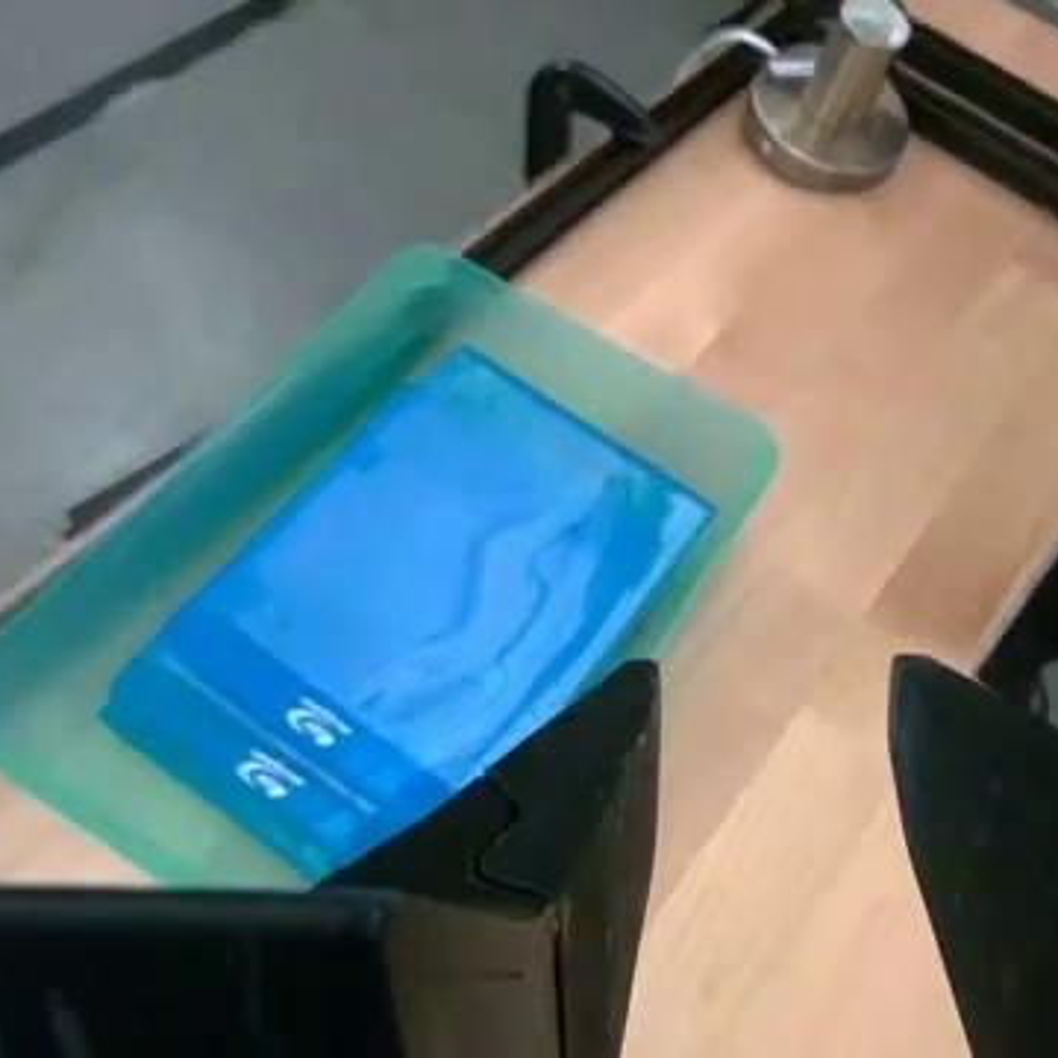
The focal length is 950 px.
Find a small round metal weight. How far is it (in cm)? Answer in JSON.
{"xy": [830, 127], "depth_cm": 55.7}
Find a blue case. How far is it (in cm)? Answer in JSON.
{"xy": [424, 603], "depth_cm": 36.4}
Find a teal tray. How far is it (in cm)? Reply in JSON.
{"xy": [19, 700], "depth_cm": 34.2}
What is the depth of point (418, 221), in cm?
167.0
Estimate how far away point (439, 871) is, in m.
0.061
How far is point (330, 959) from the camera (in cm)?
3.5
